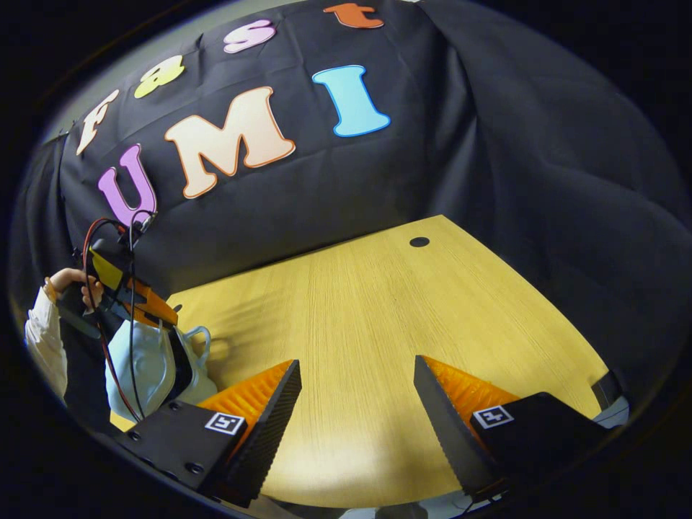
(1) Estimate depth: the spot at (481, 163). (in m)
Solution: Its depth is about 0.627 m.
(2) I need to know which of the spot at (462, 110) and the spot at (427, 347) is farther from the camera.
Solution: The spot at (462, 110), by depth.
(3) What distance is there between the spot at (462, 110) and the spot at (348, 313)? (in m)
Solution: roughly 0.790 m
